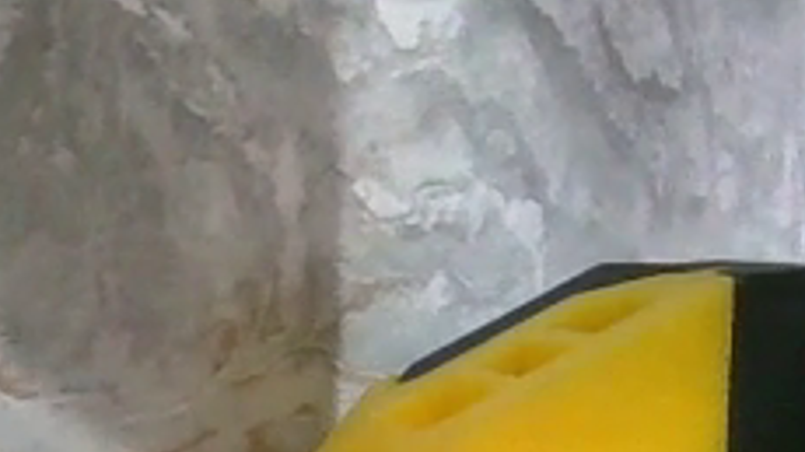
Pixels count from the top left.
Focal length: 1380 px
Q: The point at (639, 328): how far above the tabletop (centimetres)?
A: About 3.3 centimeters
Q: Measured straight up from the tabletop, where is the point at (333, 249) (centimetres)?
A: About 0.0 centimeters
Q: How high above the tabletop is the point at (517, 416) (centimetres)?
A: About 2.6 centimeters
